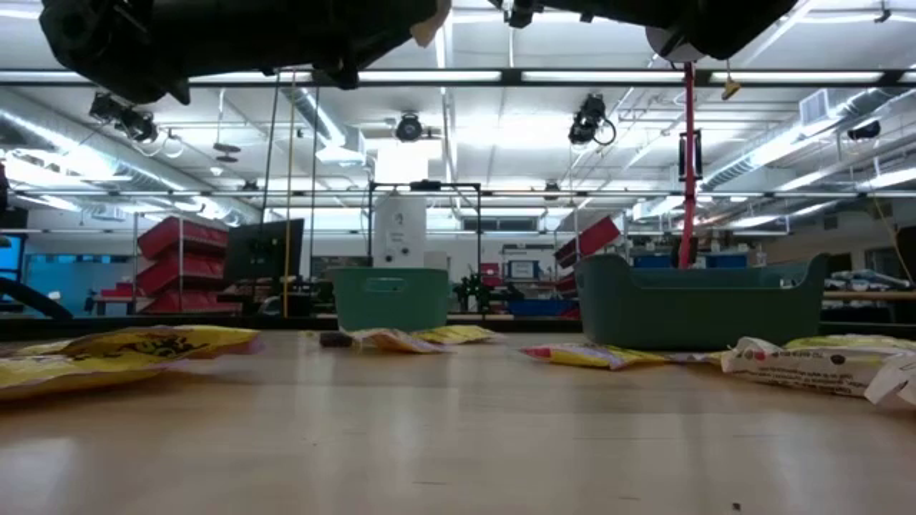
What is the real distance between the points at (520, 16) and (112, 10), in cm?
32.1
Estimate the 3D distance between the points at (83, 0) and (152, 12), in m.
0.048
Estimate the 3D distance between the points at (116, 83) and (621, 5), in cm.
39.1
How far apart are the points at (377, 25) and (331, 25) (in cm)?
5.9
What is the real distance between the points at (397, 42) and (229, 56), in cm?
13.0
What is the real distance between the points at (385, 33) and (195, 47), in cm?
13.9
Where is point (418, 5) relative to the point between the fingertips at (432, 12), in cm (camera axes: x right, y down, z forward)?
-1.0, 0.3, -1.7
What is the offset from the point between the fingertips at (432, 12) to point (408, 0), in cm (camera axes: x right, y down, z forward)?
-1.8, 0.2, -2.0
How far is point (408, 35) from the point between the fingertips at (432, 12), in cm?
2.7
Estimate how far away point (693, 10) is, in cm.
34.0
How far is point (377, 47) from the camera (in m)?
0.389
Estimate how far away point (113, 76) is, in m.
0.351
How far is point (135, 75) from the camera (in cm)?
36.0
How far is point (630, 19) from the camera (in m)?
0.365
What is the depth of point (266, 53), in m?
0.354
